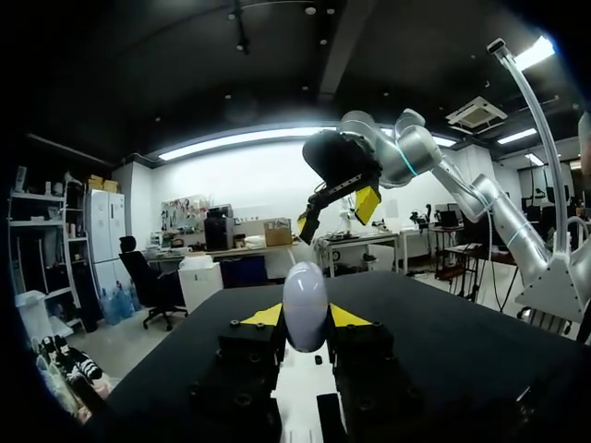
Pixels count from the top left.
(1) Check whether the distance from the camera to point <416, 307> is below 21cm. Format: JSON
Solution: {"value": false}
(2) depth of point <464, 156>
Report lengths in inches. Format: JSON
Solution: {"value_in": 124.6}
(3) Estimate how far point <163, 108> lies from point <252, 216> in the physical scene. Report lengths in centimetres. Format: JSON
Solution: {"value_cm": 260.9}
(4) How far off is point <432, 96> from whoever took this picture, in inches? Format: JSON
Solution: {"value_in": 97.7}
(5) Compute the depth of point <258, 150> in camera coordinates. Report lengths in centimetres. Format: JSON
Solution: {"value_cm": 312.3}
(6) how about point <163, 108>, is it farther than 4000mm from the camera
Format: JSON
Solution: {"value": false}
